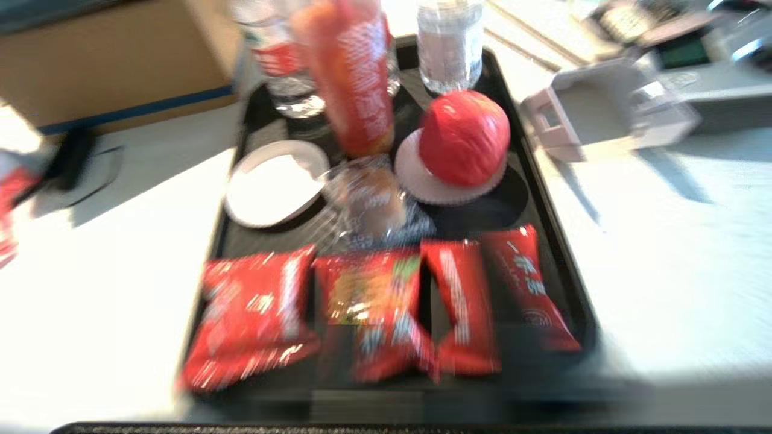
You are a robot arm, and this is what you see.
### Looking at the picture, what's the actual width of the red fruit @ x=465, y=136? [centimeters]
Approximately 6.8 cm

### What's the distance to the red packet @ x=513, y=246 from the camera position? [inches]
Approximately 12.1 in

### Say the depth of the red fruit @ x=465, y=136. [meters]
Approximately 0.300 m

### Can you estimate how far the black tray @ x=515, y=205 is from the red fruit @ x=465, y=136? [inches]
Approximately 3.4 in

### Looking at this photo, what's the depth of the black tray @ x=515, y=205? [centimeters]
Approximately 34.5 cm

